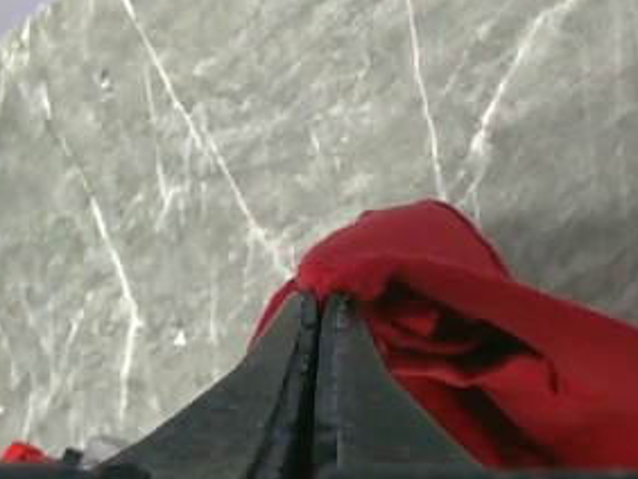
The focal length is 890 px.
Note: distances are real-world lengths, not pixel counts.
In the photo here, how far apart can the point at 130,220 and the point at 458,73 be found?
252 millimetres

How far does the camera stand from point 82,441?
2.037ft

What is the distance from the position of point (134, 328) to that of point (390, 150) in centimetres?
21.8

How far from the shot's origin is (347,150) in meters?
0.530

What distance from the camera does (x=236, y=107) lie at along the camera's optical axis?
22.66 inches

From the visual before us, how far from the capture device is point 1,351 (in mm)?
671

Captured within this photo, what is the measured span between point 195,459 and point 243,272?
0.482 meters

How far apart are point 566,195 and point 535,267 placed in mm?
41

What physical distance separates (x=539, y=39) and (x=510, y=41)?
1.7 cm

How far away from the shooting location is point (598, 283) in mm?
447

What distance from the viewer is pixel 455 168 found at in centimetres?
49.3

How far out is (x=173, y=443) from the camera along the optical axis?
8.6 centimetres

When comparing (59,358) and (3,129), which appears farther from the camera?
(3,129)

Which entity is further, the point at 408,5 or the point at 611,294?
the point at 408,5

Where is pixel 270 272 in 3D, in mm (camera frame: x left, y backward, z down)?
(30, -552, 20)

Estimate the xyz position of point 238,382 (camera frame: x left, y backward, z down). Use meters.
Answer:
(0.009, -0.104, 0.017)

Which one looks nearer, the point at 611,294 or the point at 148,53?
the point at 611,294

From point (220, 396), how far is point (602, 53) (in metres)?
0.406

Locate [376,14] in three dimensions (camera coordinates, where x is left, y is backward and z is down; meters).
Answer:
(-0.035, -0.527, -0.135)

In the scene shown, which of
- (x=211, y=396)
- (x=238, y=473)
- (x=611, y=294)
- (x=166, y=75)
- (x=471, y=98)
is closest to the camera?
(x=238, y=473)

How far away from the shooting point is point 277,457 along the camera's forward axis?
0.083 m

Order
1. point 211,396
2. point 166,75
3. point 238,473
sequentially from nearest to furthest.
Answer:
point 238,473, point 211,396, point 166,75

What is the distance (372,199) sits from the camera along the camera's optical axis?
1.703 ft
